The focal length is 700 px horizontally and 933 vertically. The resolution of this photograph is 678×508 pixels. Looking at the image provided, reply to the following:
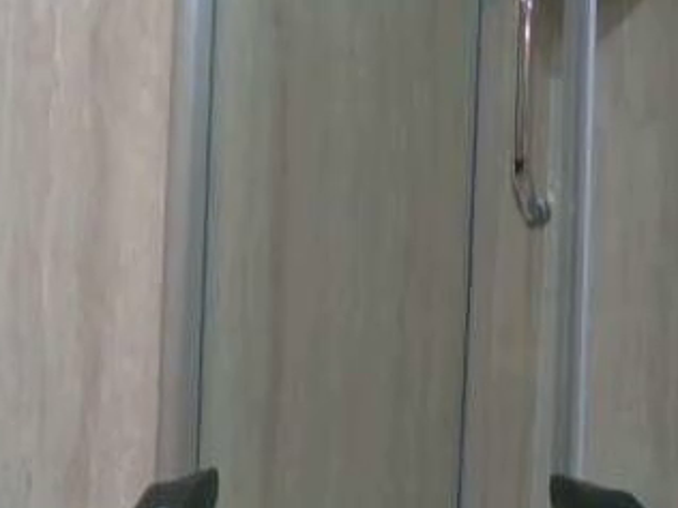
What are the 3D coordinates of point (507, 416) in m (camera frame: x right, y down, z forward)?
(0.129, 0.094, 0.536)

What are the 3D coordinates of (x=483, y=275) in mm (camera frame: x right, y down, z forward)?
(112, 12, 545)

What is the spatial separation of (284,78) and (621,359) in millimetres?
849

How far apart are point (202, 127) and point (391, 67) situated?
10.72 inches

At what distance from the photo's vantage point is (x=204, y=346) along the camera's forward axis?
31.51 inches

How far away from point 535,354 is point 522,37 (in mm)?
178

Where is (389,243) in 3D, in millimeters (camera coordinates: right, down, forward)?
(43, -7, 608)

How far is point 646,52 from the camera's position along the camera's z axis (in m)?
1.267

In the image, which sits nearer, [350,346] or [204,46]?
[350,346]

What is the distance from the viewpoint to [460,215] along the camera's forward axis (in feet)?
1.825

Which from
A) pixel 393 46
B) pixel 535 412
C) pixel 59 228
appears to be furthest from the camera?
pixel 59 228

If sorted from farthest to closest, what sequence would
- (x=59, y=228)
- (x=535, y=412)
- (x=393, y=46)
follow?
(x=59, y=228), (x=393, y=46), (x=535, y=412)

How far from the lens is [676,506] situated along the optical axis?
1183 millimetres

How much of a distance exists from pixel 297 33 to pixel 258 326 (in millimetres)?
231

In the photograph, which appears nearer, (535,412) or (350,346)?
(535,412)

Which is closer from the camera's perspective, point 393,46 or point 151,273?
point 393,46

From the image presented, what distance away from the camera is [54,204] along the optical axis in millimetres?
714

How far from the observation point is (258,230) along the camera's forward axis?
29.46 inches

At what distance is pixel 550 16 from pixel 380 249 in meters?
0.200

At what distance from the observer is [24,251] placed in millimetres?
694

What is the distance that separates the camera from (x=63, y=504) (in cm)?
73.1

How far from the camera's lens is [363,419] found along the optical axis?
627 mm

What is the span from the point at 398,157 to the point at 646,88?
0.848 meters
